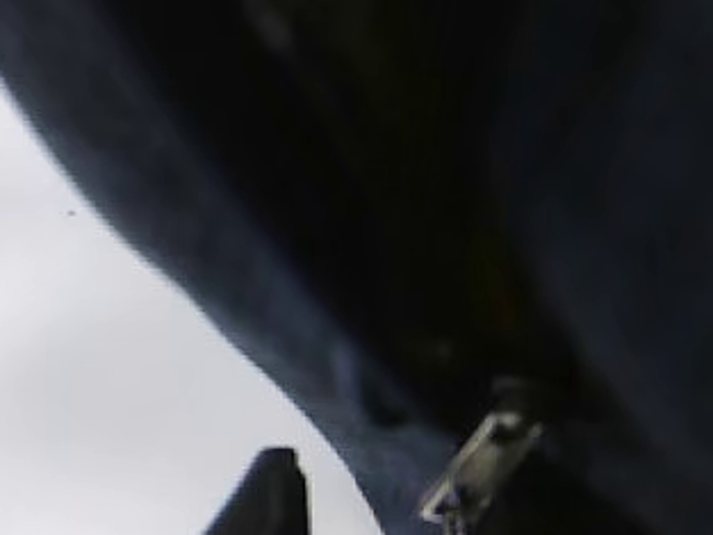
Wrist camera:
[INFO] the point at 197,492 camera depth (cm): 19.4
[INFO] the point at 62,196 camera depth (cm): 23.7
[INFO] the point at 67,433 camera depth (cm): 20.6
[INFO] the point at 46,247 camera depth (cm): 23.1
